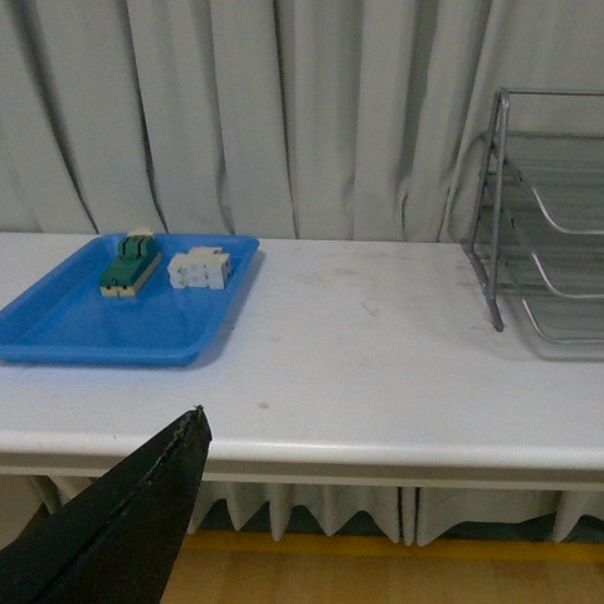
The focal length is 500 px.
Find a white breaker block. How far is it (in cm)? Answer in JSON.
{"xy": [198, 268], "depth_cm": 67.8}
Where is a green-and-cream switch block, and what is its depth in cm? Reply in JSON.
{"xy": [130, 263], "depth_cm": 69.4}
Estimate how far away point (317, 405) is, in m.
0.49
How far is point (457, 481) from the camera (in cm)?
45.9
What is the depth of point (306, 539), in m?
1.22
